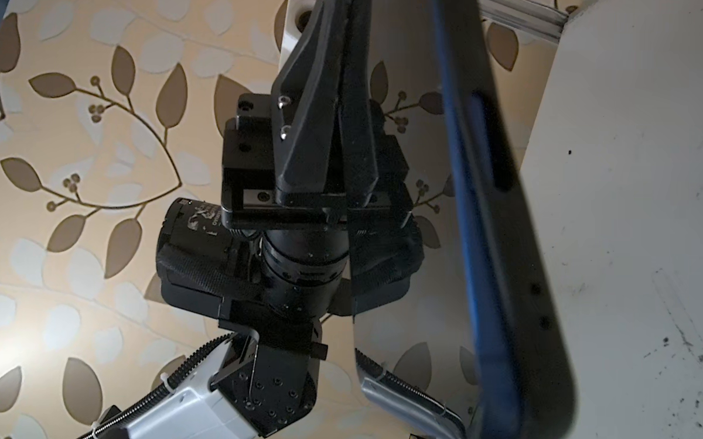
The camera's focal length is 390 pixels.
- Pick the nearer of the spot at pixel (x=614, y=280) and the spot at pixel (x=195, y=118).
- the spot at pixel (x=614, y=280)
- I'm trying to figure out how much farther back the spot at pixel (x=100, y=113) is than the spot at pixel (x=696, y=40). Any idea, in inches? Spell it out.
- eight inches
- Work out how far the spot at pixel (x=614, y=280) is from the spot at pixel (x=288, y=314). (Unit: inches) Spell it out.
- fourteen inches
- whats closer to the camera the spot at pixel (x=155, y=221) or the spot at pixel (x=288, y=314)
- the spot at pixel (x=288, y=314)
